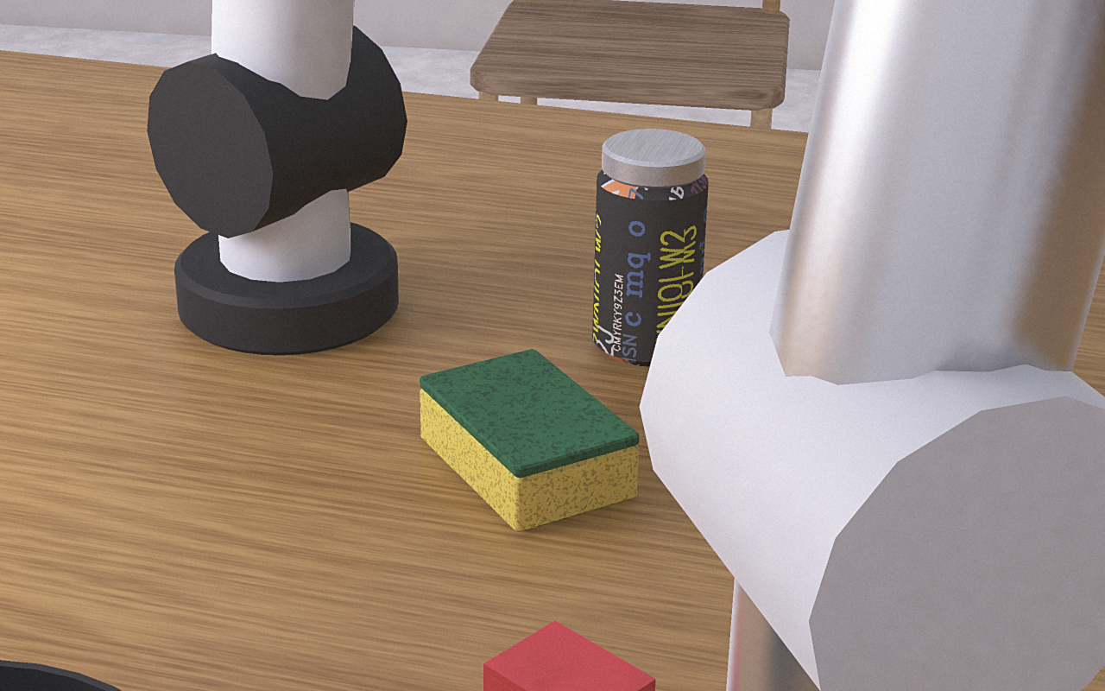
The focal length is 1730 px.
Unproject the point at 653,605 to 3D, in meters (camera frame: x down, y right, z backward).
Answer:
(0.115, 0.045, -0.766)

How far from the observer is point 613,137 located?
37.29 inches

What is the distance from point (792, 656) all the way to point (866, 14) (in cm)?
18.0

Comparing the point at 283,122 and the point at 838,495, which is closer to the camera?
the point at 838,495

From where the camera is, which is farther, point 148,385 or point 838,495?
point 148,385

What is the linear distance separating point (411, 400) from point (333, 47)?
0.636ft

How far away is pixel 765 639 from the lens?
494mm

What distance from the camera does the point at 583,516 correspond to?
83.1 centimetres

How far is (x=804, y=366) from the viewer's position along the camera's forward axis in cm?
45.7

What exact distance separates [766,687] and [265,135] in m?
0.51

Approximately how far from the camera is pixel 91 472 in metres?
0.86

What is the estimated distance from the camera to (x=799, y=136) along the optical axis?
4.310 feet

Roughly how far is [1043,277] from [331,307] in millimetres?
593

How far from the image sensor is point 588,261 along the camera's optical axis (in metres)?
1.10

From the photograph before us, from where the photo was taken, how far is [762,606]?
467 mm

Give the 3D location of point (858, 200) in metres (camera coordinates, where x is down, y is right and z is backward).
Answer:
(-0.036, 0.076, -0.432)

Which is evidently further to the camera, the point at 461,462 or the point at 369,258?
the point at 369,258

